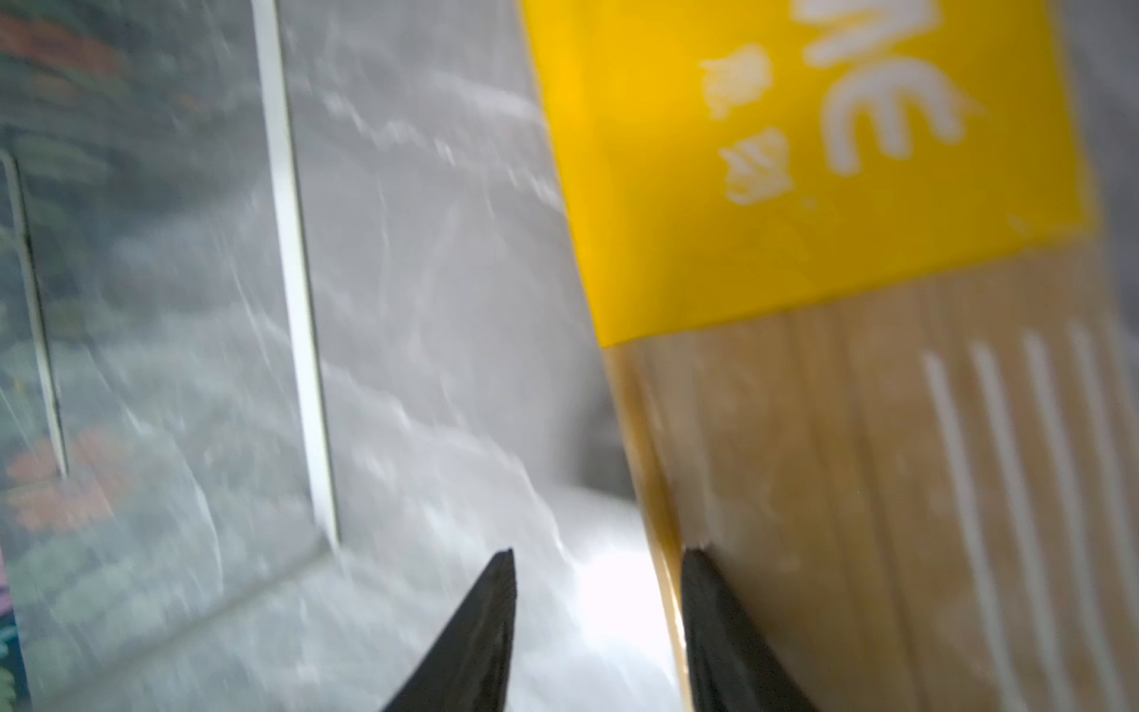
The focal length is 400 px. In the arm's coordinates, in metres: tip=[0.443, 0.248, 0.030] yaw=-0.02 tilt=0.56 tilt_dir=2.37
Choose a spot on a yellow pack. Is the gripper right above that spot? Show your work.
Yellow pack: at (801, 152)
Going straight down, the gripper lands at: (615, 535)
Error right in the image ≈ 0.040 m
Error up in the image ≈ 0.084 m
Image right, in the arm's axes = (cos(yaw), sin(yaw)) = (cos(-0.02), sin(-0.02)) = (1.000, -0.020)
Image up, in the arm's axes = (-sin(yaw), cos(yaw)) = (0.020, 1.000)
Move = error right · image right + error up · image up = 0.040 · (1.000, -0.020) + 0.084 · (0.020, 1.000) = (0.042, 0.083) m
New position = tip + move = (0.443, 0.248) + (0.042, 0.083) = (0.485, 0.331) m
Distance to move = √(0.042² + 0.083²) = 0.093 m
Lined up (within 0.02 m)? 0.093 ≥ 0.02, so no
